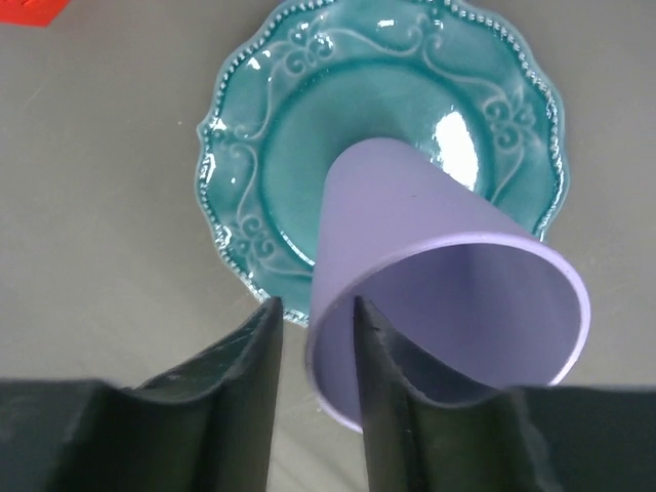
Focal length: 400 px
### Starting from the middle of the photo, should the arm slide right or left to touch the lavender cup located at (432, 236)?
right

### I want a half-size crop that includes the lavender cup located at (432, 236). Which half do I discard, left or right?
left

